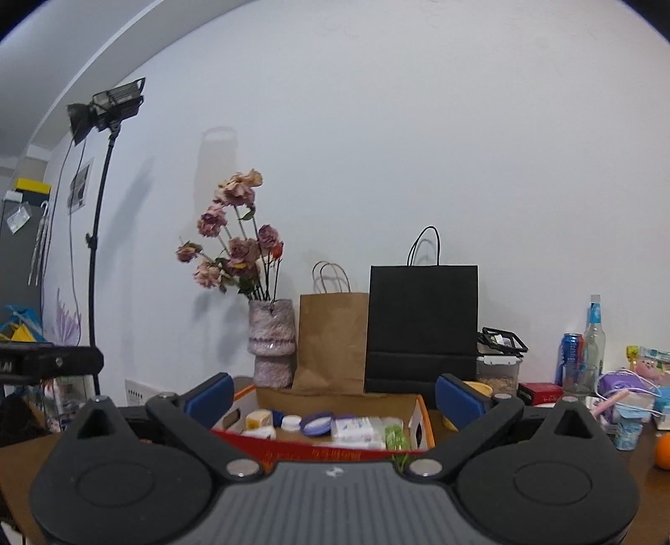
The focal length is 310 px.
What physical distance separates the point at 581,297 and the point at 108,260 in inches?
76.17

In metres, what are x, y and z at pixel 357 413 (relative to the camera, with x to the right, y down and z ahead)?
(0.039, 0.208, 0.562)

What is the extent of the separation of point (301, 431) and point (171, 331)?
820 mm

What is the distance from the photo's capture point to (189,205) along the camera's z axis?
106.1 cm

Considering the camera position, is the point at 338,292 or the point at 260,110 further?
the point at 260,110

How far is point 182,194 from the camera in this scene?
3.538 feet

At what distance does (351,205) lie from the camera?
2.764 feet

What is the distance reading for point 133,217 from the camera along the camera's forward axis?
3.941 feet

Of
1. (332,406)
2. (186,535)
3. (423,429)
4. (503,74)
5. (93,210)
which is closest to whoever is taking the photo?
(186,535)

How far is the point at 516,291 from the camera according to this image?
2.282ft

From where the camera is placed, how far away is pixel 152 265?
113.8 centimetres

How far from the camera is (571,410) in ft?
0.23

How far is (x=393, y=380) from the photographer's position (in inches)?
27.21

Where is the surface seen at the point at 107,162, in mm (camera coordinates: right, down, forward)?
(-804, -490, 792)

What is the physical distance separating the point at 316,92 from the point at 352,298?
2.341ft

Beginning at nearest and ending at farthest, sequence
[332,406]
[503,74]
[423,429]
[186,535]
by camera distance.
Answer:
1. [186,535]
2. [423,429]
3. [332,406]
4. [503,74]

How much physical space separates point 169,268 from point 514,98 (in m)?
1.34

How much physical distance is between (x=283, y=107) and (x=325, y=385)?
0.91 m

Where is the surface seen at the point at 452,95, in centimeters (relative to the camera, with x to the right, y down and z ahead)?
(34.2, -61.5, 73.0)

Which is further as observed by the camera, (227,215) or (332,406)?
(227,215)

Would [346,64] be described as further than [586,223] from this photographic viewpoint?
Yes

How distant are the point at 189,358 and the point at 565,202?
4.342 feet

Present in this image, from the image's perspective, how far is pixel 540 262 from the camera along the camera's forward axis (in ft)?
2.19
